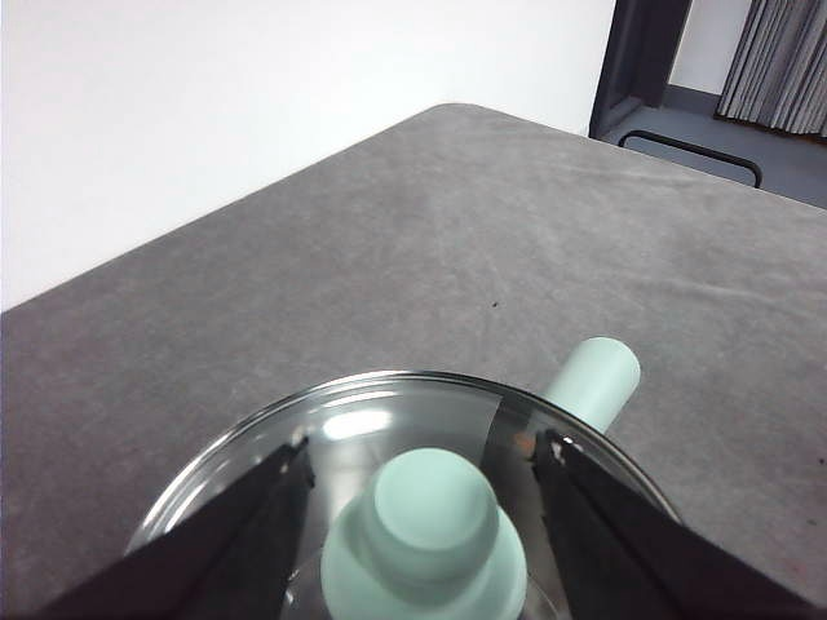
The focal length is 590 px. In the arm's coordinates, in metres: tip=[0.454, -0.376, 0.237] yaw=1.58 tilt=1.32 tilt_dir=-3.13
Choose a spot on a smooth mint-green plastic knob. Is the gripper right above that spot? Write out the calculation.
Smooth mint-green plastic knob: at (423, 545)
Where the gripper would land: (428, 497)
Error right in the picture ≈ -0.001 m
Error up in the picture ≈ -0.010 m
Picture right, in the arm's axes = (cos(yaw), sin(yaw)) = (cos(1.58), sin(1.58)) = (-0.009, 1.000)
Picture up, in the arm's axes = (-sin(yaw), cos(yaw)) = (-1.000, -0.009)
Move = error right × picture right + error up × picture up = -0.001 × (-0.009, 1.000) + (-0.010) × (-1.000, -0.009) = (0.010, -0.001) m
Target = tip + move = (0.454, -0.376) + (0.010, -0.001) = (0.464, -0.377) m
Length of the move = √(0.010² + (-0.001)²) = 0.010 m
Lined up (within 0.02 m)? 0.010 < 0.02, so yes
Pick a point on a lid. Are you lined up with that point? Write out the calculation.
Lid: at (359, 420)
Where the gripper would land: (428, 497)
Error right in the picture ≈ -0.024 m
Error up in the picture ≈ 0.066 m
Picture right, in the arm's axes = (cos(yaw), sin(yaw)) = (cos(1.58), sin(1.58)) = (-0.009, 1.000)
Picture up, in the arm's axes = (-sin(yaw), cos(yaw)) = (-1.000, -0.009)
Move = error right × picture right + error up × picture up = -0.024 × (-0.009, 1.000) + 0.066 × (-1.000, -0.009) = (-0.066, -0.025) m
Target = tip + move = (0.454, -0.376) + (-0.066, -0.025) = (0.388, -0.401) m
Length of the move = √((-0.066)² + (-0.025)²) = 0.071 m
Lined up (within 0.02 m)? 0.071 ≥ 0.02, so no
